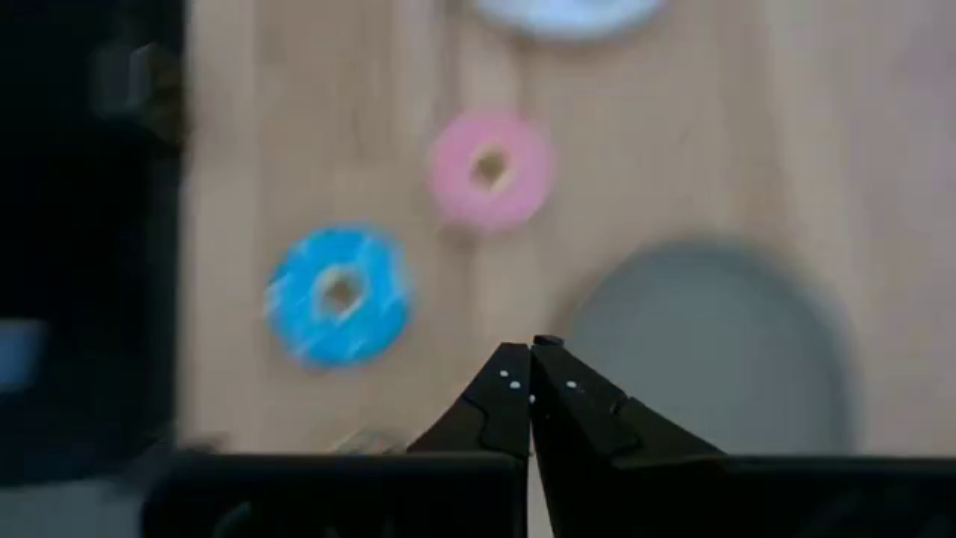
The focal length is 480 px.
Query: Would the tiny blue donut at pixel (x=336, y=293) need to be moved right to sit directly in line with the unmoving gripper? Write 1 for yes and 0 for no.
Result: 1
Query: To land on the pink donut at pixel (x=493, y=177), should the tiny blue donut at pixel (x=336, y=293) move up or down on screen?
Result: up
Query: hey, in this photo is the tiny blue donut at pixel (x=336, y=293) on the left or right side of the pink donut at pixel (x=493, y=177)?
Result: left
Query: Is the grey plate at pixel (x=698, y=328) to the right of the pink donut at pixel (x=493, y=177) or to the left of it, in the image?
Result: right
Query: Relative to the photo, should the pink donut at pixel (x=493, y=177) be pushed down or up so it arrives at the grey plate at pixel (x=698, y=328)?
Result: down
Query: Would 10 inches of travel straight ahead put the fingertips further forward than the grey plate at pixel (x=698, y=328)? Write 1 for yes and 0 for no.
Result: 1
